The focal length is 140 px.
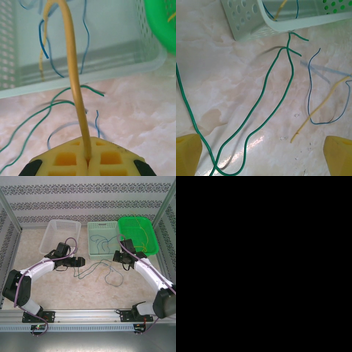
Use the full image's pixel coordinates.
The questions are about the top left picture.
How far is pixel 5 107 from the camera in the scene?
29.0cm

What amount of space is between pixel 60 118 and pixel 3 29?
0.20 meters

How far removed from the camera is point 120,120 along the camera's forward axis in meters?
0.23

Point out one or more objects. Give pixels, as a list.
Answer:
- yellow cable (74, 84)

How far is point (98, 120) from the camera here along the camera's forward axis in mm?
237

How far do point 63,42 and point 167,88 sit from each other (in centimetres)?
19.5

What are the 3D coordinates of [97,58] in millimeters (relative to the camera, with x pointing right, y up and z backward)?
(17, 51, -249)

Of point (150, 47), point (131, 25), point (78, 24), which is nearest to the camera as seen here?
point (150, 47)

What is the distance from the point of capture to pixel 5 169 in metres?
0.27

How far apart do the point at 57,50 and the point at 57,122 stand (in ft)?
0.44

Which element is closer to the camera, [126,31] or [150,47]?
[150,47]

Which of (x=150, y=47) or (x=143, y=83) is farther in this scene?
(x=143, y=83)

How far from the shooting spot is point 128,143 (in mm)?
221

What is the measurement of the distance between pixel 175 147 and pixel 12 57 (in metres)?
0.32

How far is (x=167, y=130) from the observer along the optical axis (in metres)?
0.21

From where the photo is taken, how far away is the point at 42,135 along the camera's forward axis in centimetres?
26.0

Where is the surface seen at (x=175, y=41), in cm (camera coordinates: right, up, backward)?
(8.1, 4.2, -13.2)

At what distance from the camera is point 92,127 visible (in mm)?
239
